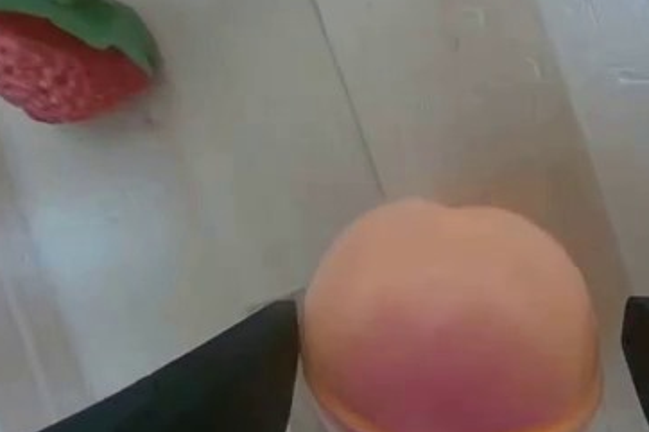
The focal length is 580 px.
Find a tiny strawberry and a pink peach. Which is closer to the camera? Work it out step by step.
Tiny strawberry: pixel (58, 47), depth ≈ 11.2 cm
Pink peach: pixel (449, 341), depth ≈ 8.9 cm
Depths: 8.9 < 11.2
Closer: pink peach
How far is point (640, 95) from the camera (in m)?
0.115
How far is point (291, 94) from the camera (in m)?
0.131
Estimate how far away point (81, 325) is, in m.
0.154
